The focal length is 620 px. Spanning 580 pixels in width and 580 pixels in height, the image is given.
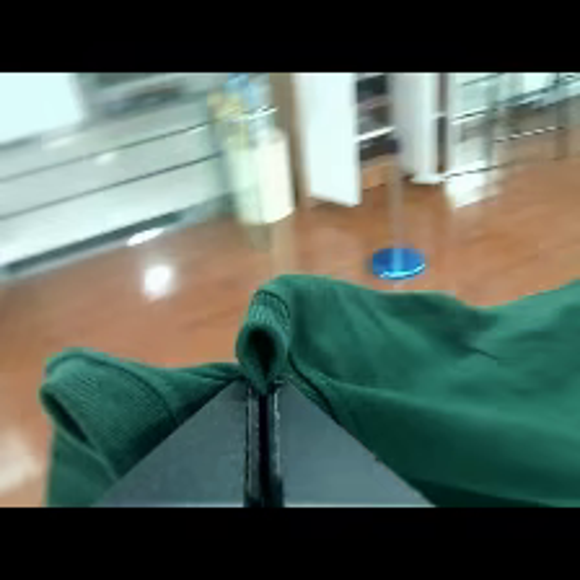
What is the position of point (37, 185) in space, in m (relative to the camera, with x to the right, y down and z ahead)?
(-1.086, -0.537, 2.903)

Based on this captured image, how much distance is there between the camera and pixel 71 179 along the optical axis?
297.2cm

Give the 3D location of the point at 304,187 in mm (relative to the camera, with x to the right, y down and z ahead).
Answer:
(197, -651, 3607)

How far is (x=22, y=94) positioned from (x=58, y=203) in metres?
0.567

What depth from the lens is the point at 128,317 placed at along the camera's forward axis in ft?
9.184

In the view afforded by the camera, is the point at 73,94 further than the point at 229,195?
No

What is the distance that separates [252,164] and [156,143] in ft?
1.771

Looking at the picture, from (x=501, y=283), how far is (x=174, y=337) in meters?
1.398

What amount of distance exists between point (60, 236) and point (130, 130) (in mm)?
633

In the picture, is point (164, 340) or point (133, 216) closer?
point (164, 340)

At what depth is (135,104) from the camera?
2.932 metres

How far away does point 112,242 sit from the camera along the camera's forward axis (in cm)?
327.9

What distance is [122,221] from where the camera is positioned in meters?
3.223

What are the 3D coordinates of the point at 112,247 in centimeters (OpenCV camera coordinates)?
(-83.3, -27.9, 329.1)

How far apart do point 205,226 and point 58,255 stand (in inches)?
31.82

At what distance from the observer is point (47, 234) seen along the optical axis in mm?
3066

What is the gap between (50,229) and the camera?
3058 millimetres

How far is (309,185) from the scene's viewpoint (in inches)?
141.97

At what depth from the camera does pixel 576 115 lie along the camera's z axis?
13.271 feet

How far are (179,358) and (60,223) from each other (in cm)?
107.3
